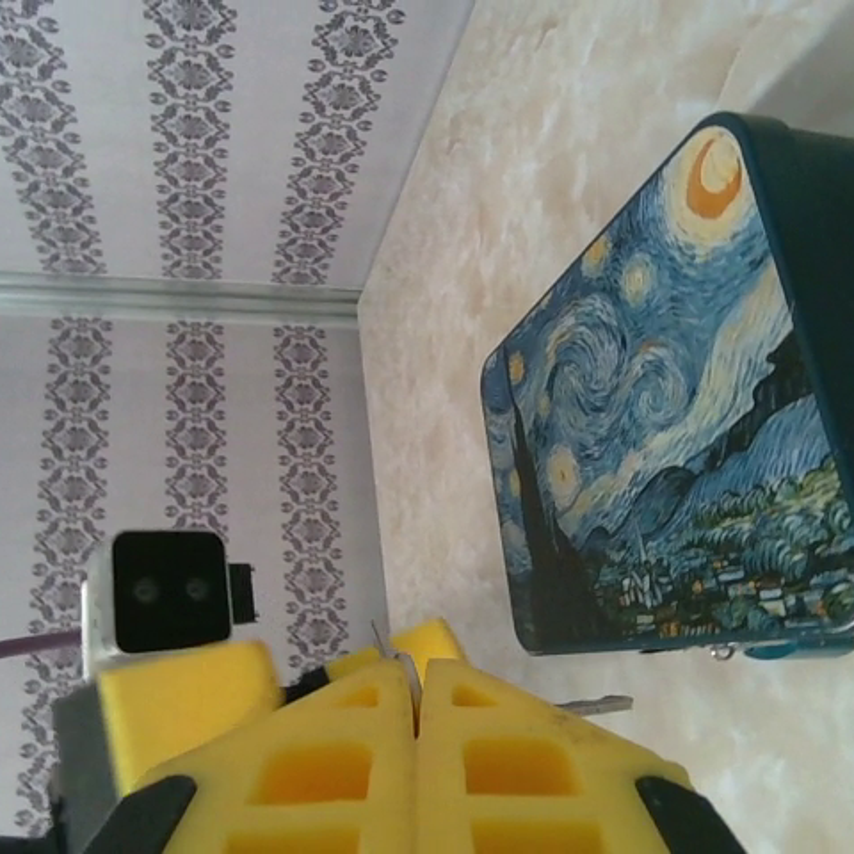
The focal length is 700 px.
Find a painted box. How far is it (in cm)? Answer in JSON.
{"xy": [705, 404], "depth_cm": 18.0}
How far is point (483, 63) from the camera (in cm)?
50.3
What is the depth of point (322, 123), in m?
0.668
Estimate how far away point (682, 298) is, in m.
0.187
